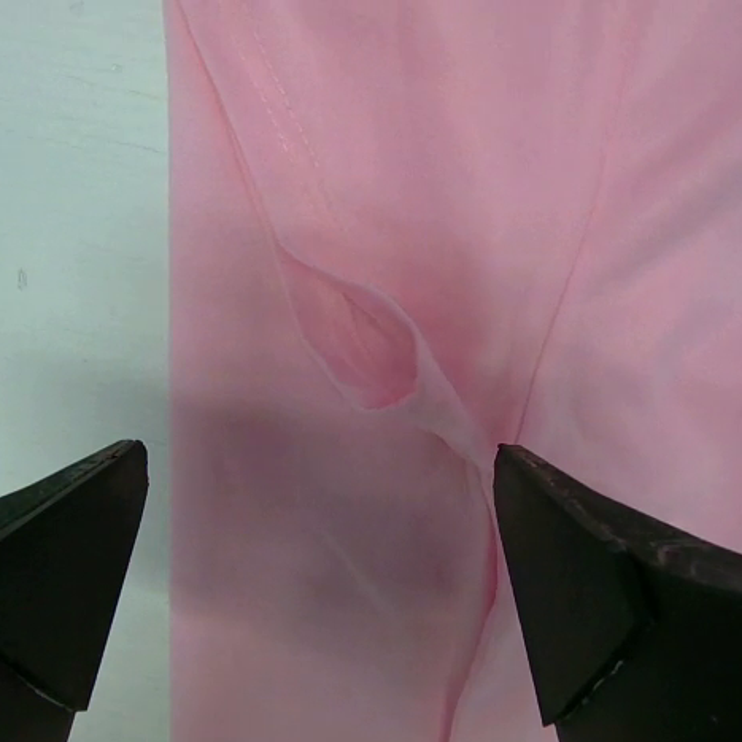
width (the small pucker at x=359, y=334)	26 millimeters
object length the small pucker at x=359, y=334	53 millimeters
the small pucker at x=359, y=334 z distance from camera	194 millimeters
